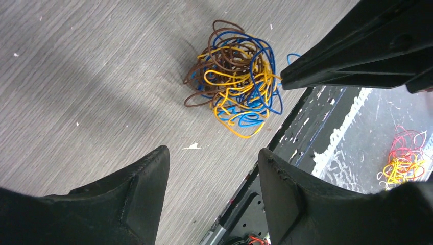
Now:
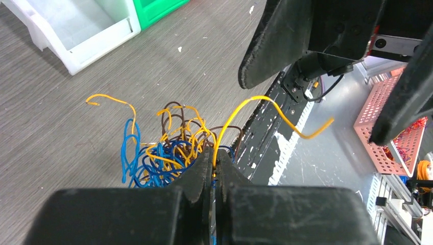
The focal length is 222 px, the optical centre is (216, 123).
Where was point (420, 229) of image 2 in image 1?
out of view
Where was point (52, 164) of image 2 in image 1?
[134, 99]
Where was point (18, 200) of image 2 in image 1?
[107, 139]
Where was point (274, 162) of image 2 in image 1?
[354, 98]
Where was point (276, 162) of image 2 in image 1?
[355, 98]
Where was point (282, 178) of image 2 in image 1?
[357, 116]
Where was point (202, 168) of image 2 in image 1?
on the gripper
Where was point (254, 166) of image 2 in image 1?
[333, 102]
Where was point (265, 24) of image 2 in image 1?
moved
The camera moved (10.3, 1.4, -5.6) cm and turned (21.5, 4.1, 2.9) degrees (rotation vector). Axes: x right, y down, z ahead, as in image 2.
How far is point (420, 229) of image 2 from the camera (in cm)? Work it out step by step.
Same point in image 1: out of view, so can't triangulate
Estimated depth: about 76.0 cm
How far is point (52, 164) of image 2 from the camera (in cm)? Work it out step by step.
Same point in image 1: (134, 99)
Lens distortion: small
Corrected for the turn = (134, 99) rotated by (-21.5, -4.1, -2.9) degrees = (113, 189)
Shift in x = 113 - 52 = 61 px
Pixels from centre = 113 - 216 = -103 px
Depth = (focal length * move right - pixels from centre * move ahead) / shift = (222 * 10.3 - (-103) * (-5.6)) / 61 = (2286.6 - 576.8) / 61 = 1709.8 / 61 = 28.0 cm
